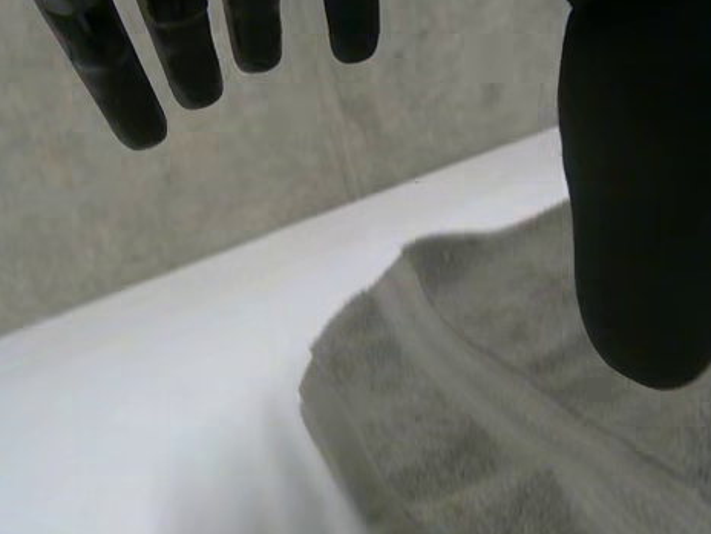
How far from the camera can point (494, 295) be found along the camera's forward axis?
36.8 cm

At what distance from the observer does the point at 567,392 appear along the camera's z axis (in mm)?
276

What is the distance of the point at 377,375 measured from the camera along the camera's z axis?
323 millimetres

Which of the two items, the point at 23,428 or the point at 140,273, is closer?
the point at 23,428

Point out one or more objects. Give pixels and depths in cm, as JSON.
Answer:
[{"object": "grey concrete wall", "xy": [31, 194], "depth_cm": 64.4}, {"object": "white table", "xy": [62, 470], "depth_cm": 36.3}]

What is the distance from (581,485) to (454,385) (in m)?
0.09

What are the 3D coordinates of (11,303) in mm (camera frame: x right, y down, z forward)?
(-378, 40, 665)

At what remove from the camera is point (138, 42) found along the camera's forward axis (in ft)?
2.09

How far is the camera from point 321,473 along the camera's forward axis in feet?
0.94

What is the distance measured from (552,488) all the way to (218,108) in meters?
0.57

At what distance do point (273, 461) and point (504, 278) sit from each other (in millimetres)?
181

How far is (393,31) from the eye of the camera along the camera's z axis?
0.72 meters

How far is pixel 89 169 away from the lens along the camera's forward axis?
65.6 cm

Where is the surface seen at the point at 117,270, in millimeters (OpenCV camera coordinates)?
(-272, 4, 692)

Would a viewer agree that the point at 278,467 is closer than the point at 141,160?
Yes

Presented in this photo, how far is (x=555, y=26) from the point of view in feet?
2.59

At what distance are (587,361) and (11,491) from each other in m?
0.33

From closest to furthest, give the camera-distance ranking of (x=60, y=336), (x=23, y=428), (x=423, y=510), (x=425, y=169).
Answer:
1. (x=423, y=510)
2. (x=23, y=428)
3. (x=60, y=336)
4. (x=425, y=169)
